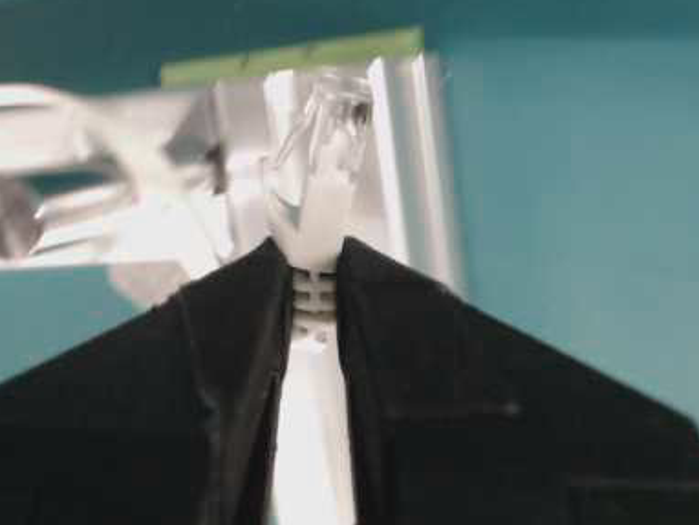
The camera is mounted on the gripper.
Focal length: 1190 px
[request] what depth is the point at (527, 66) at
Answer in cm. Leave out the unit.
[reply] 20.3
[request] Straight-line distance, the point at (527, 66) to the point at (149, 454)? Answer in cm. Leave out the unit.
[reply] 13.7
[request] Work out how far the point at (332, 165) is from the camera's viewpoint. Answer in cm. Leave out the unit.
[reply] 15.6
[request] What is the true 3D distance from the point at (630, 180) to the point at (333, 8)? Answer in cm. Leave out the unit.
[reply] 6.1
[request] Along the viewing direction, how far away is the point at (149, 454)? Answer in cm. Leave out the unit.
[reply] 8.1
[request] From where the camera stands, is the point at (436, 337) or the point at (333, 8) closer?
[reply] point at (436, 337)
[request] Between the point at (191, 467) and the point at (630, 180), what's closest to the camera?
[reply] point at (191, 467)
